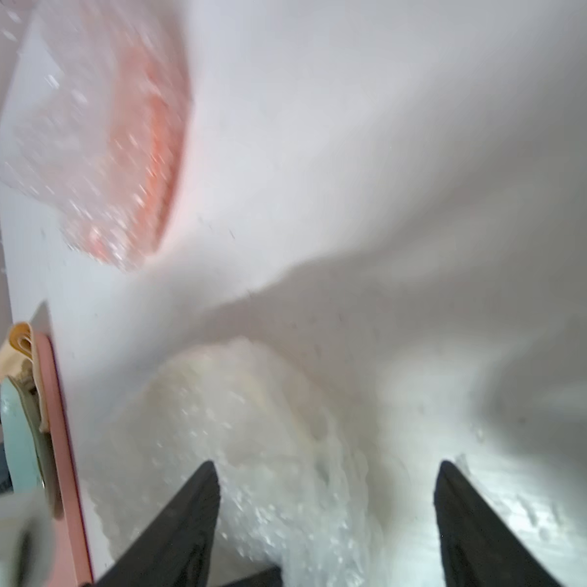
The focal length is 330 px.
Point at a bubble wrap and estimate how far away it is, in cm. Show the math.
Pixel: (96, 157)
Opposite edges: (38, 107), (182, 148)
Size in the image = √((182 - 38)² + (148 - 107)²) = 150 px
Physical size ≈ 9.4 cm
Depth = focal length × physical size / size in the image = 330 × 9.4 / 150 = 20.7 cm
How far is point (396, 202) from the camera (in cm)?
12.3
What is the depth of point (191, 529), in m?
0.077
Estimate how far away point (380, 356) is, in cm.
13.3
